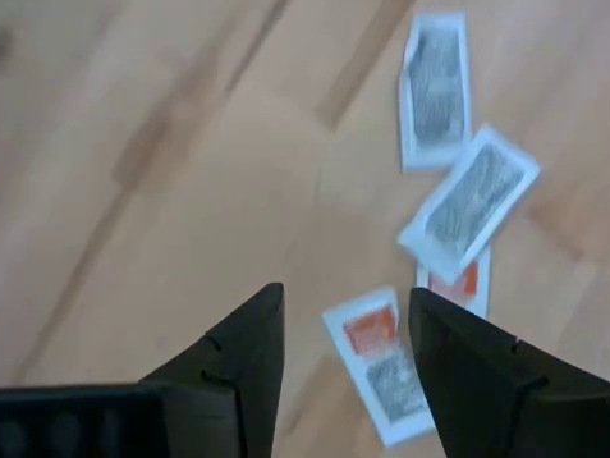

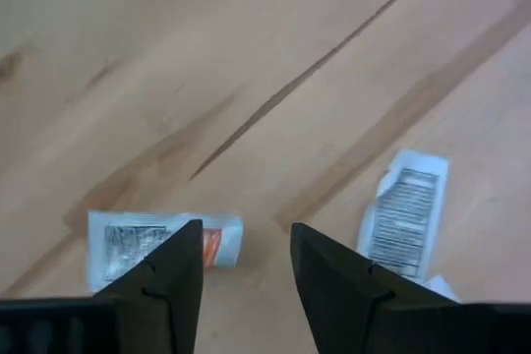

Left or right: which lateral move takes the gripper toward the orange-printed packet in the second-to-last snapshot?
right
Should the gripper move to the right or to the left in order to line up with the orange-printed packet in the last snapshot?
left
